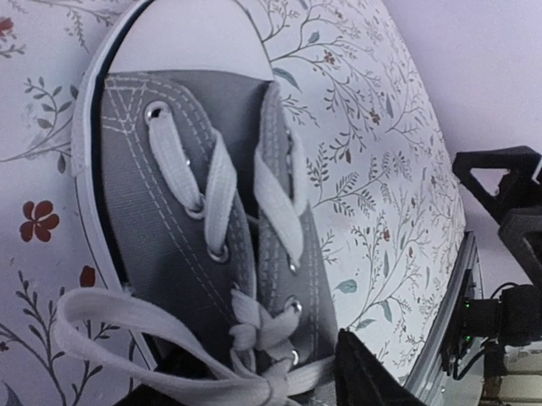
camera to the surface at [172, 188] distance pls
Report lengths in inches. 3.4 in
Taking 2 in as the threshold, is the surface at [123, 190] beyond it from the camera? Yes
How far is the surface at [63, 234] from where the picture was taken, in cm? 9.1 cm
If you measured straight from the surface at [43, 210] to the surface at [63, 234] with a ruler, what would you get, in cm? 1.3 cm
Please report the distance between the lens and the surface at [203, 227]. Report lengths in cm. 8.9 cm
